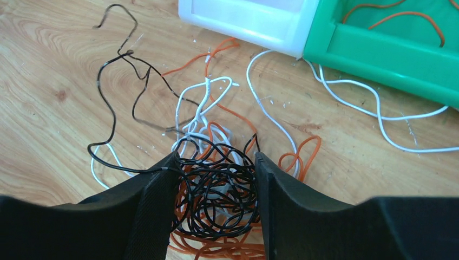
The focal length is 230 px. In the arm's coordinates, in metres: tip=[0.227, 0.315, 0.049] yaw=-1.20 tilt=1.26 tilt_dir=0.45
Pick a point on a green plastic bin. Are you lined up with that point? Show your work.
Green plastic bin: at (392, 54)
Spot straight below the gripper: (221, 162)
Error right in the picture ≈ 0.112 m
Error up in the picture ≈ 0.059 m
Picture right, in the arm's axes = (cos(yaw), sin(yaw)) = (cos(-1.20), sin(-1.20)) = (0.362, -0.932)
Picture up, in the arm's axes = (-sin(yaw), cos(yaw)) = (0.932, 0.362)
Move = error right * picture right + error up * picture up = 0.112 * (0.362, -0.932) + 0.059 * (0.932, 0.362) = (0.096, -0.083) m
Target = tip + move = (0.227, 0.315) + (0.096, -0.083) = (0.323, 0.232) m
Length of the move = sqrt(0.096^2 + (-0.083)^2) = 0.127 m
Lined up (within 0.02 m)? 0.127 >= 0.02, so no
